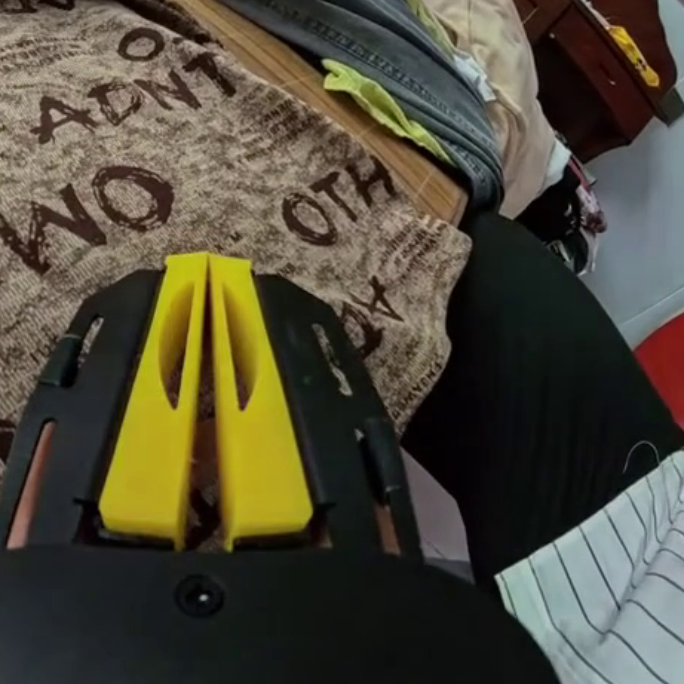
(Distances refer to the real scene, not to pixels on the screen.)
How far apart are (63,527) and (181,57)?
266 mm

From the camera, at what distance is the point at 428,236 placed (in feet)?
0.949

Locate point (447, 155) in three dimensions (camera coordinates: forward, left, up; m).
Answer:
(0.398, -0.115, 0.179)

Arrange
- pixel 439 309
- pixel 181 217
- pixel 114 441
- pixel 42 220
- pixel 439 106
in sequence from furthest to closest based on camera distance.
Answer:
pixel 439 106 → pixel 439 309 → pixel 181 217 → pixel 42 220 → pixel 114 441

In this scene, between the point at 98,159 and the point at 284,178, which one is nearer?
the point at 98,159

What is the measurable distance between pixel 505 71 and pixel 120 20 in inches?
19.55

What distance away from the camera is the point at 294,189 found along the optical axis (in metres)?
0.233

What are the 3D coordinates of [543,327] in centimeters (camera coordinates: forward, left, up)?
(35.6, -17.6, 0.7)

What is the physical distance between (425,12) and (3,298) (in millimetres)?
532

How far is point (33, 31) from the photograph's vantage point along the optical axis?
147mm

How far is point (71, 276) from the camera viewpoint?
0.125 m

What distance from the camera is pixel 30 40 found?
0.144m

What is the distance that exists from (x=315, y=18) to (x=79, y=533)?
0.420 metres

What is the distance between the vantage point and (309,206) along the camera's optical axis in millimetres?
233

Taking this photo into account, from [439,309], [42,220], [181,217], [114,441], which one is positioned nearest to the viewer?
[114,441]

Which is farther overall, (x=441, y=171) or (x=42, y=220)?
(x=441, y=171)

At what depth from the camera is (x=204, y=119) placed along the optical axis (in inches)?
8.18

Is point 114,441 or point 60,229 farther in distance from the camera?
point 60,229

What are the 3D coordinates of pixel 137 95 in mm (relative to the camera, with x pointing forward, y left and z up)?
(180, 105, 133)

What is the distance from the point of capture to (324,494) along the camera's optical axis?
0.072 meters

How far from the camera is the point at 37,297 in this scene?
114 millimetres

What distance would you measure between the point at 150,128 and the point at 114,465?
18.3 centimetres

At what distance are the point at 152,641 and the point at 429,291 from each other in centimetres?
25.7
